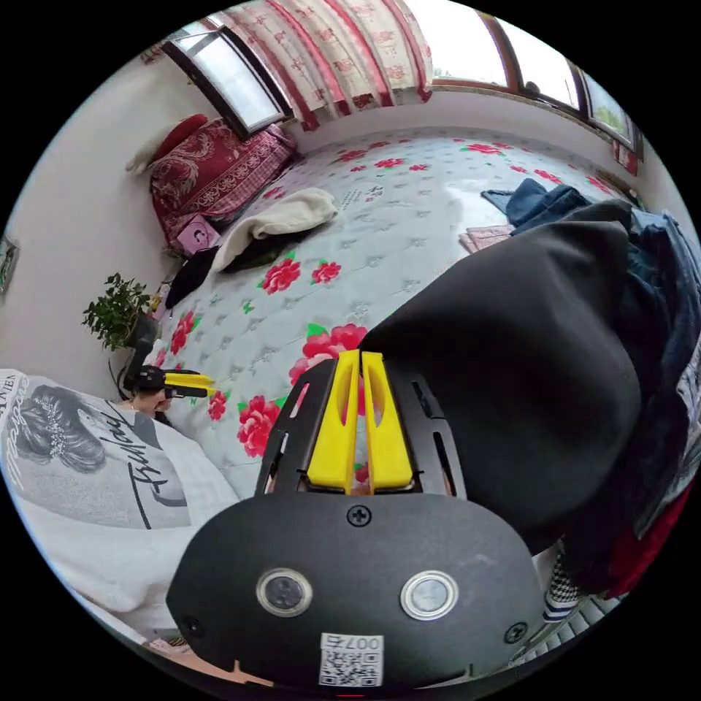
pixel of the cream sweater ... [281, 219]
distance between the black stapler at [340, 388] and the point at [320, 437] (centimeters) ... not in view
pink cloth position in the image ... [486, 237]
